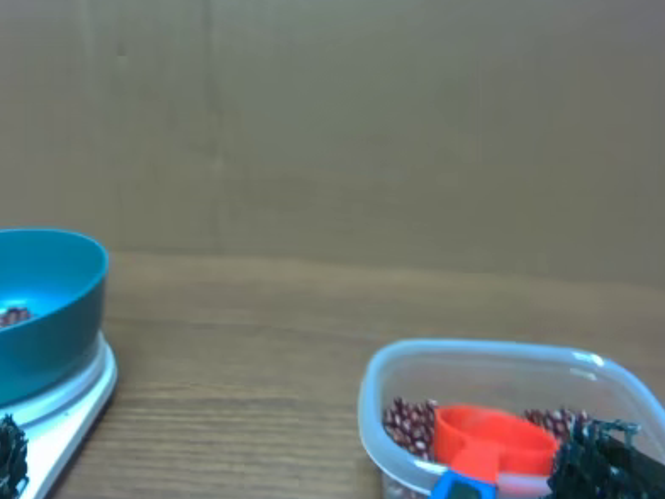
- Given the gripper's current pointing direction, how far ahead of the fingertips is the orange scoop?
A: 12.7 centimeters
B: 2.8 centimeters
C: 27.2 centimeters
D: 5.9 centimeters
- A
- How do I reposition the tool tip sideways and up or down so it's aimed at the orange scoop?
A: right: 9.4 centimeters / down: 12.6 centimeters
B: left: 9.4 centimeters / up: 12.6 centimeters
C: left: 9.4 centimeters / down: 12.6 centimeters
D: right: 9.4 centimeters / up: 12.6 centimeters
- A
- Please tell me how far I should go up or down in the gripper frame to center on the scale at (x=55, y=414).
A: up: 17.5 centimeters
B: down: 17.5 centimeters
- B
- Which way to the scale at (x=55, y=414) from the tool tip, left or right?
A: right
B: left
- B
